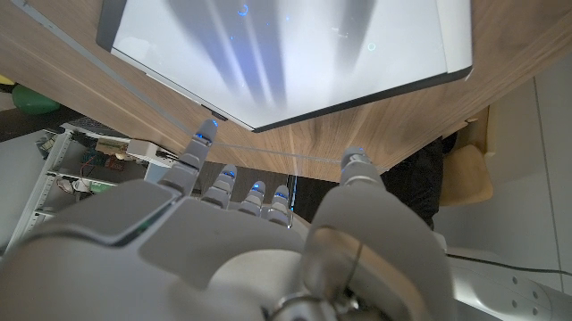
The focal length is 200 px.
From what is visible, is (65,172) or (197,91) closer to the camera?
(197,91)

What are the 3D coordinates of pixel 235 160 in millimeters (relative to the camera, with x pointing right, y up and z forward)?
(-148, 13, 628)

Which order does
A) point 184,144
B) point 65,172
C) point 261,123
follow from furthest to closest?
point 65,172
point 184,144
point 261,123

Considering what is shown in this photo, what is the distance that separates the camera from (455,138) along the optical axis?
965mm

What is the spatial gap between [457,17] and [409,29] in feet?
0.08

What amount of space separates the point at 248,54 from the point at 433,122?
0.764 feet

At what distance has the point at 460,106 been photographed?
211 millimetres

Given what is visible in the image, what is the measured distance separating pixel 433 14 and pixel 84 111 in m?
0.63

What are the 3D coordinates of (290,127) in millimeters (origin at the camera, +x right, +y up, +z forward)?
(13, 58, 330)

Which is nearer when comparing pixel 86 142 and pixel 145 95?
pixel 145 95

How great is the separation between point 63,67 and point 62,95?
0.509 ft

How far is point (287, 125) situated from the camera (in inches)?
11.59

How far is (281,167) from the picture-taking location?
57.8 centimetres

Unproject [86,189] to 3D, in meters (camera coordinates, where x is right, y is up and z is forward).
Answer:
(-1.531, -0.174, 1.549)

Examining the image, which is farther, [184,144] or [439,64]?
[184,144]

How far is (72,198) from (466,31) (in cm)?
240.4

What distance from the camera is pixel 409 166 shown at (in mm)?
999

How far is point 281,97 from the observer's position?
0.764 feet

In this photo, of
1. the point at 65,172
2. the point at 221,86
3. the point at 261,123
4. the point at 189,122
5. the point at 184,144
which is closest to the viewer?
the point at 221,86

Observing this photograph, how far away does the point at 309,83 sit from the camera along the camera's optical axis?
0.661ft

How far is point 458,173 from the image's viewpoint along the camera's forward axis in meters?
0.88

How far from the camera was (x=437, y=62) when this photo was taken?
0.15m

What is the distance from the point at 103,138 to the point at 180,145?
1466 mm
